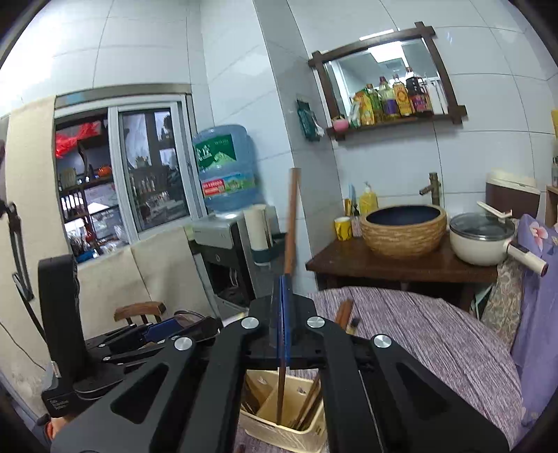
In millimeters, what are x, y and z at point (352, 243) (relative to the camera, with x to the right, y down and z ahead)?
(356, 87, 1005)

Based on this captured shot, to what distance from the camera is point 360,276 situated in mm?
749

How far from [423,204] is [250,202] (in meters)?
0.820

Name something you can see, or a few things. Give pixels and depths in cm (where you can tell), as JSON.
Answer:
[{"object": "basket", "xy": [279, 429]}, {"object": "brown wooden chopstick", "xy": [291, 223]}, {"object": "purple striped cloth", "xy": [436, 342], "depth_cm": 31.6}, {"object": "white pot", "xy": [480, 243]}]

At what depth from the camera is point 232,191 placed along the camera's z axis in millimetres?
887

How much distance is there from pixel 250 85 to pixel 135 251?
37.55 inches

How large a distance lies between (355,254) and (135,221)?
102.0cm

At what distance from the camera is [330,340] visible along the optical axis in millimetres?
67

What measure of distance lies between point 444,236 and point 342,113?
0.833m

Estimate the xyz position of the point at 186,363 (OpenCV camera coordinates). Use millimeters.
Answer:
(-30, 44, 53)

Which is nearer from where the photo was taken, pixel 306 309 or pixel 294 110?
pixel 306 309

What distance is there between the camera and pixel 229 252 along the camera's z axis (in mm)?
873

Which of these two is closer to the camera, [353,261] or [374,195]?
[353,261]

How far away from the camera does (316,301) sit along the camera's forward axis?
1.990 feet

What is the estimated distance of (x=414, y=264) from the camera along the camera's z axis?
2.144ft

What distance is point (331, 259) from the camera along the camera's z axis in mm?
890

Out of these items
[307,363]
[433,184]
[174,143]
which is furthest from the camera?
[174,143]

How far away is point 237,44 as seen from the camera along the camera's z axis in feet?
2.755
